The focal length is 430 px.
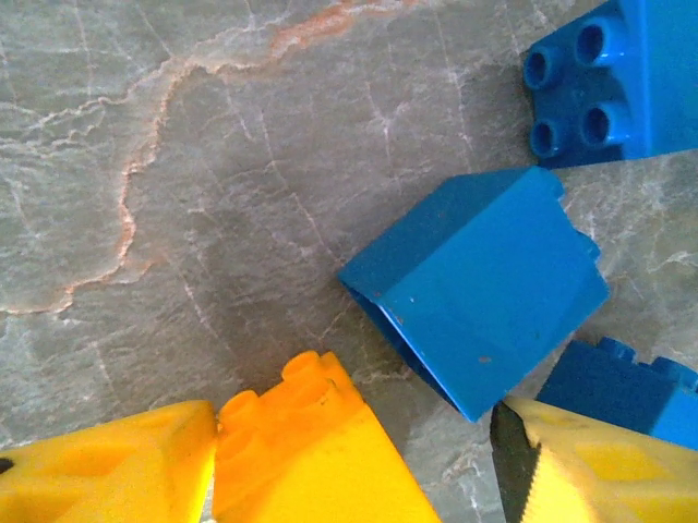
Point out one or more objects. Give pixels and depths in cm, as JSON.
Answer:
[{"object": "yellow brick", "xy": [296, 430], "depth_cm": 7.2}, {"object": "table", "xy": [165, 163], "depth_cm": 9.1}]

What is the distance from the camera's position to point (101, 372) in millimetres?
93

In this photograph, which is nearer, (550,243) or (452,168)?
(550,243)

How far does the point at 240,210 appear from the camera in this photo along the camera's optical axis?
96mm

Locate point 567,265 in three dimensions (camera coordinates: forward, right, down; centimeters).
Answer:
(8.1, 4.2, 0.1)

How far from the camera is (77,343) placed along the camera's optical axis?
9.1 centimetres

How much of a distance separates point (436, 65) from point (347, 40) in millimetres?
22

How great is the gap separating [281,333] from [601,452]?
0.066m

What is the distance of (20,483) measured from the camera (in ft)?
0.198

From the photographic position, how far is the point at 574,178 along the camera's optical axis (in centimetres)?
11.5

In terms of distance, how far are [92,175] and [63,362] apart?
0.040 m

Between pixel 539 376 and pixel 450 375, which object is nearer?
pixel 450 375

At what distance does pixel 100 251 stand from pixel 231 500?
0.057 metres

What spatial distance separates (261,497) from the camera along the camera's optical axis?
0.065 meters

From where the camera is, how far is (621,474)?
0.069 m

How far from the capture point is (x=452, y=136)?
0.345ft

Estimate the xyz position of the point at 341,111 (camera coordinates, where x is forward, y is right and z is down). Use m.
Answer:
(0.098, 0.000, -0.035)

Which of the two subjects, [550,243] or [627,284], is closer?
[550,243]
